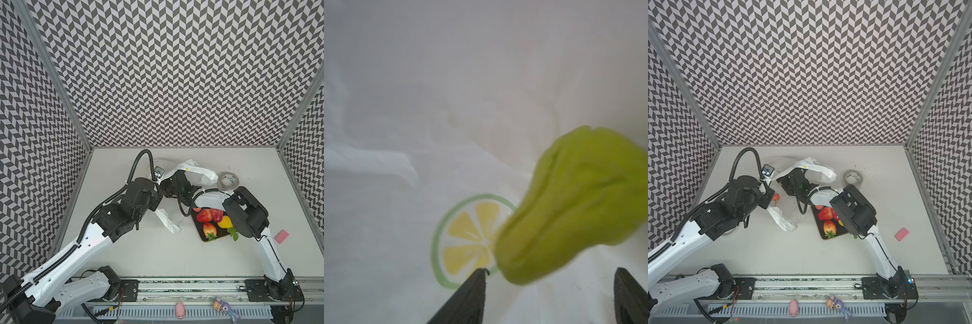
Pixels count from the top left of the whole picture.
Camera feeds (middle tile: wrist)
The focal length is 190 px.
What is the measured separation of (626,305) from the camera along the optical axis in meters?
0.063

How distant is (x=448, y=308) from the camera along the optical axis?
72mm

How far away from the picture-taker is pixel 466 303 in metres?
0.076

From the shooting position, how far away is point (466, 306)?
7.7 centimetres

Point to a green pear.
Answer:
(583, 202)
